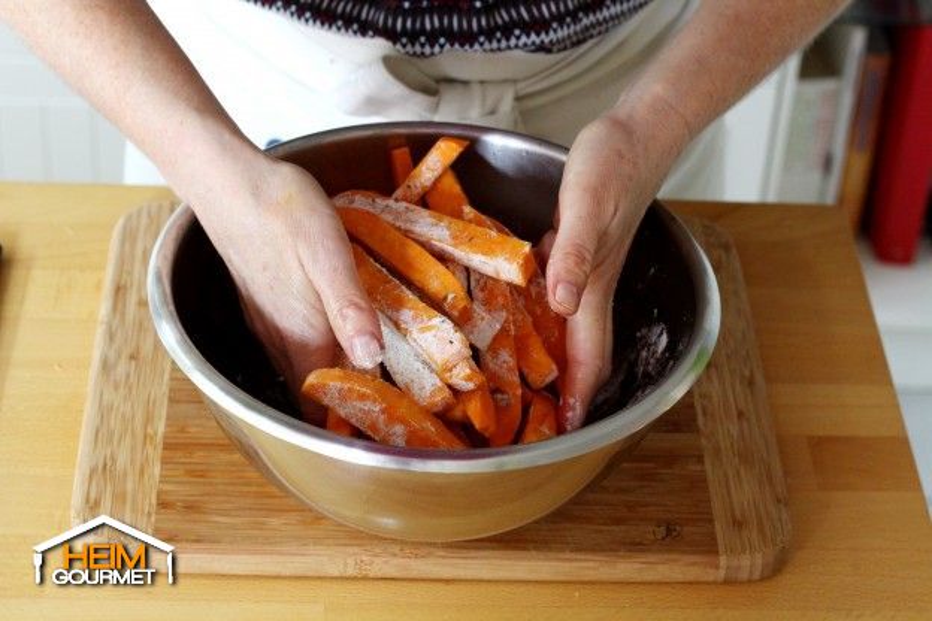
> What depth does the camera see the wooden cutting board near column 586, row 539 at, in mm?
It's roughly 1001 millimeters from the lens.
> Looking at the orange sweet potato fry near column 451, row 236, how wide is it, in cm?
I'd put it at 2.1 centimeters.
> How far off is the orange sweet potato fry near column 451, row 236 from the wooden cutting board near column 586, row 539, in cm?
Close to 17.1 centimeters.
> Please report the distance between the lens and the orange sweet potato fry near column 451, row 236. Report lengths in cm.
Around 102.2 centimeters.
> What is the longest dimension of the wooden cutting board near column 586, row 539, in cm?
Best guess, 36.4 centimeters.
